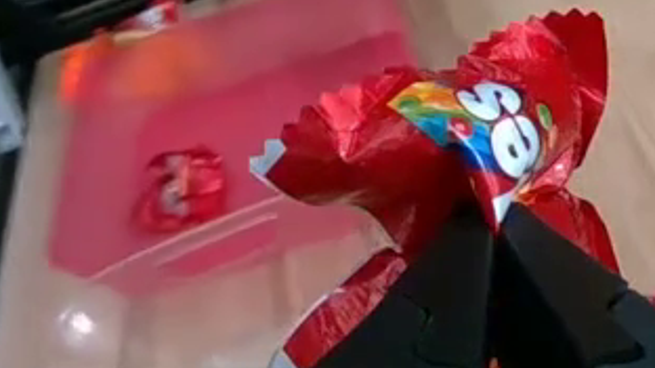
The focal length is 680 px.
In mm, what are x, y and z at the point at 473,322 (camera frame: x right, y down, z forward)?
(14, 13, 67)

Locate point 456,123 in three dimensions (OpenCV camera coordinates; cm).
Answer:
(2.0, -1.0, 10.6)

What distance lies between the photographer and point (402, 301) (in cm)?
7.2

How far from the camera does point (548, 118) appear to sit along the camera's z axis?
0.372 feet

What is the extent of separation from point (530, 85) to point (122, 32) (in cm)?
59.5

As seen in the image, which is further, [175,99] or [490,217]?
[175,99]

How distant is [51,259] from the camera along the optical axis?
455 mm

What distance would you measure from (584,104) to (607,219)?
1.013 feet

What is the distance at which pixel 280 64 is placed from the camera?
0.556 m

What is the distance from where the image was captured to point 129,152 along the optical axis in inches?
22.21

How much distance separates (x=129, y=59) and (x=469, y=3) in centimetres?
27.0

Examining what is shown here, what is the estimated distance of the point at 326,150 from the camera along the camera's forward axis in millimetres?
109

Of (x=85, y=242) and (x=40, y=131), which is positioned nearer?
(x=85, y=242)

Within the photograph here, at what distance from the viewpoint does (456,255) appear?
0.274ft

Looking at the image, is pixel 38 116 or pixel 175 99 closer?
pixel 175 99

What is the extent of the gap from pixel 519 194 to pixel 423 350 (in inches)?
1.94

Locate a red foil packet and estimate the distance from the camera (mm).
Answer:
[471,133], 104 mm

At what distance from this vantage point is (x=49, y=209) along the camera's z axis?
22.91 inches
